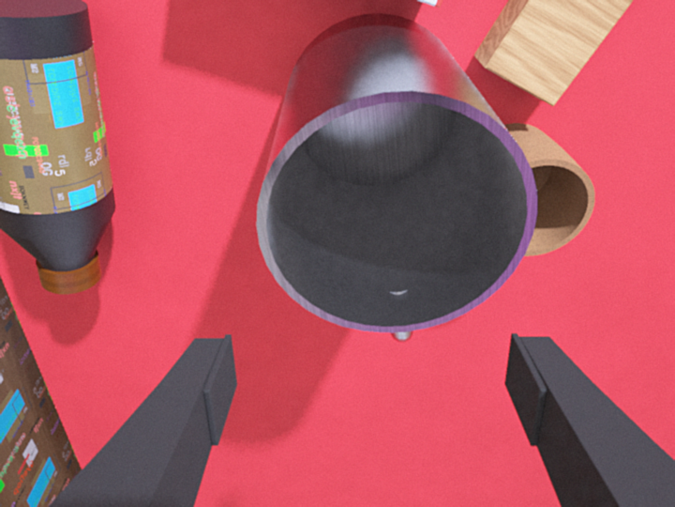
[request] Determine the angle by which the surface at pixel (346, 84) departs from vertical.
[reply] 0°
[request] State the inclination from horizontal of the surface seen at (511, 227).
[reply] 90°
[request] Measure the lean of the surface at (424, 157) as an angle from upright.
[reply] 90°
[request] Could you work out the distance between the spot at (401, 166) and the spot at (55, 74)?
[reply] 16.1 centimetres
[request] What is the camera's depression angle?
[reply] 56°
